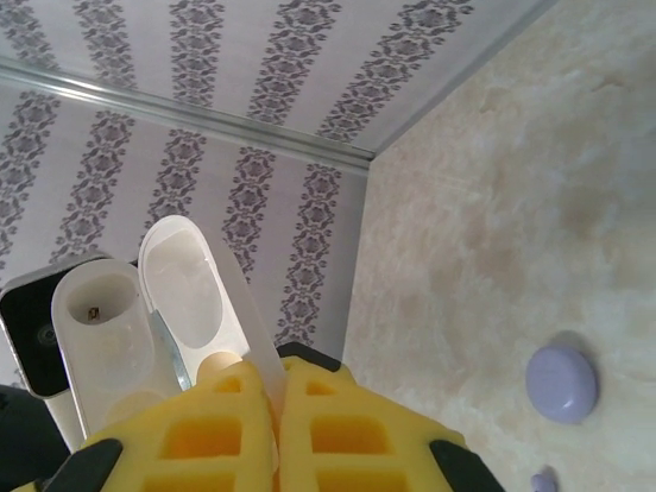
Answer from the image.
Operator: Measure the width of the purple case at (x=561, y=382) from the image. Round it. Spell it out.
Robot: Four centimetres
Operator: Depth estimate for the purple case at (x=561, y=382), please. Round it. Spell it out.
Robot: Thirty centimetres
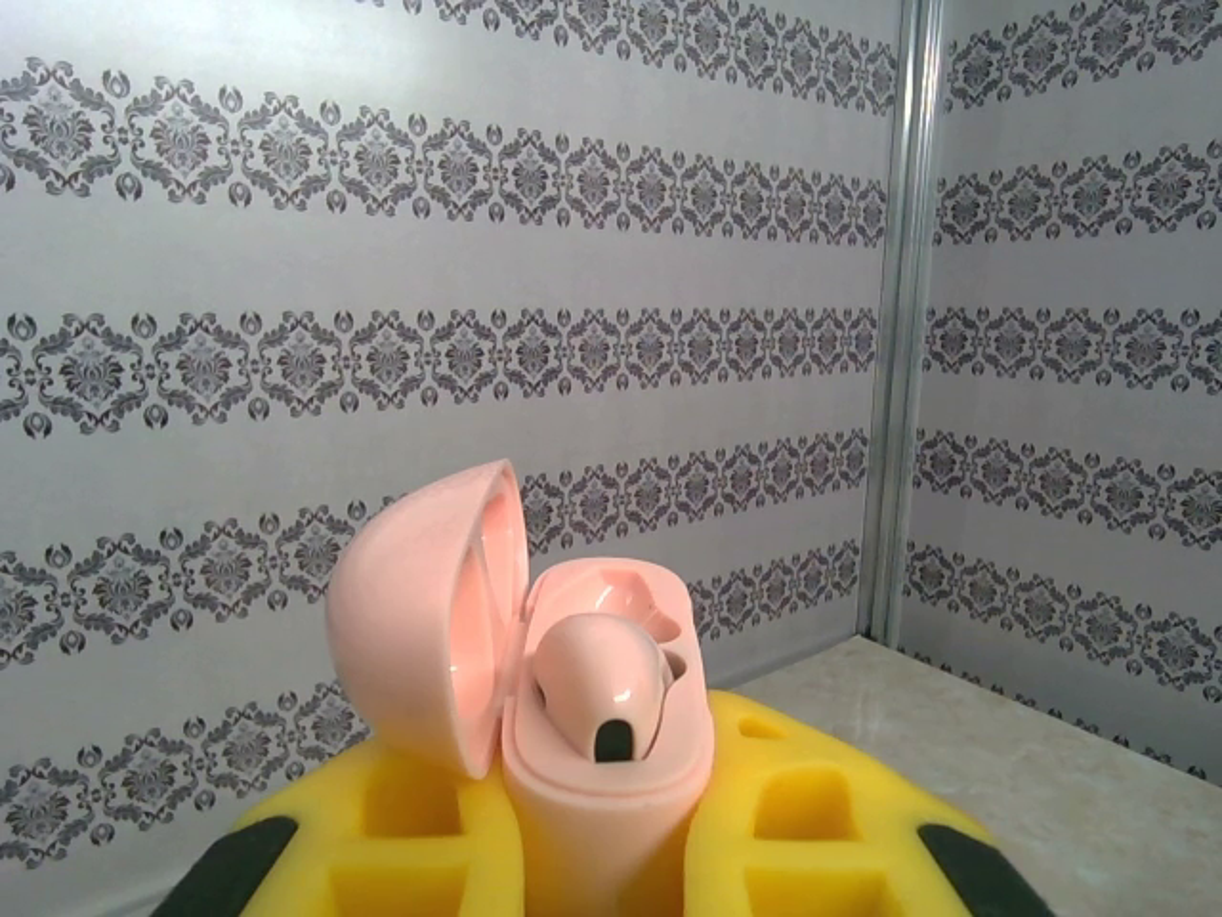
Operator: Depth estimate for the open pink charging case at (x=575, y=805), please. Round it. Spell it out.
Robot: Six centimetres
